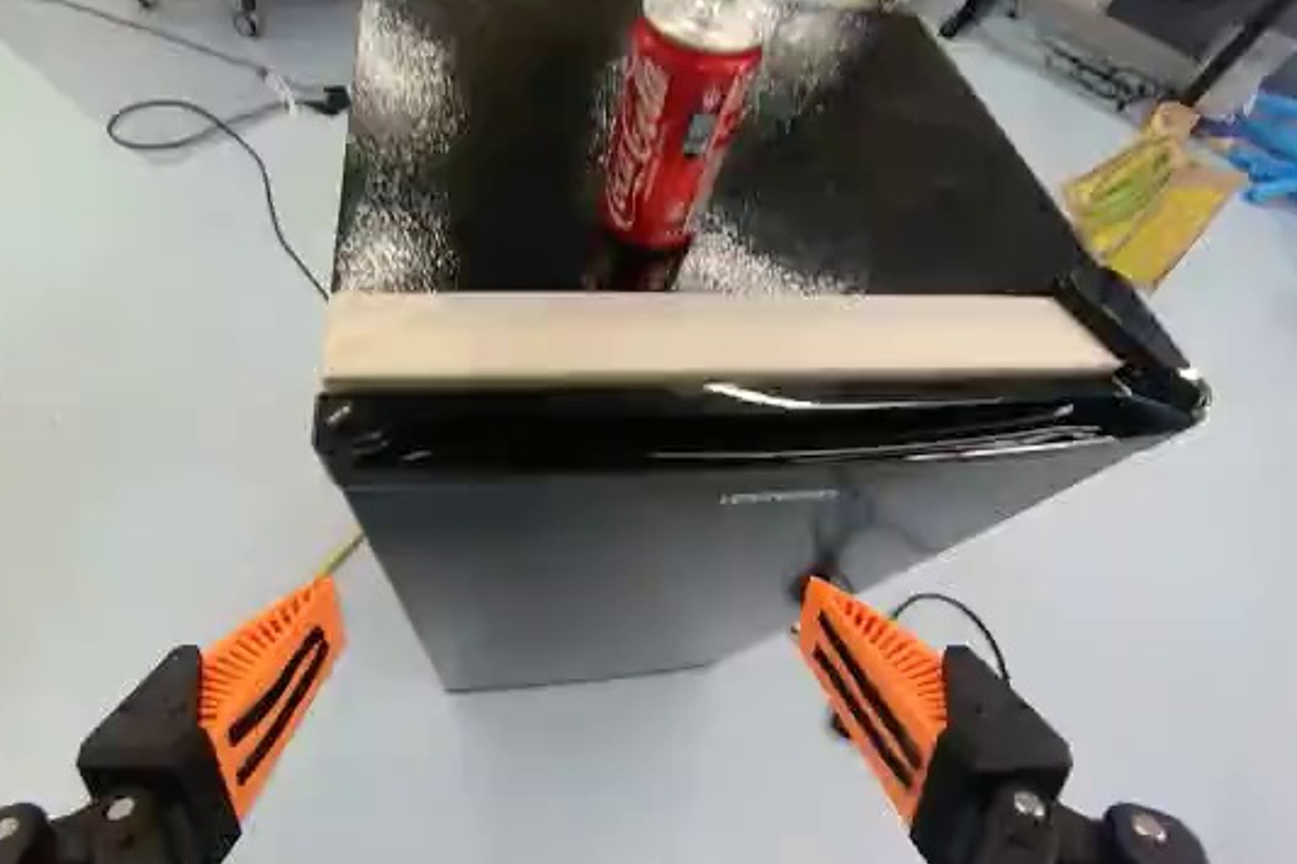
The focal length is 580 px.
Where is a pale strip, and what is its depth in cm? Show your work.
Pixel: (719, 337)
Edge pixels: (322, 343), (1101, 343)
Apparent span = 1101 - 322 = 779 px
Real span ≈ 43.3 cm
Depth = focal length * real span / apparent span = 580 * 43.3 / 779 = 32.2 cm
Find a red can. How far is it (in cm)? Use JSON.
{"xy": [670, 135], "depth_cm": 27.8}
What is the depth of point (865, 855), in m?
0.92
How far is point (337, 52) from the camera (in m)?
1.69
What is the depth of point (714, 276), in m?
0.34
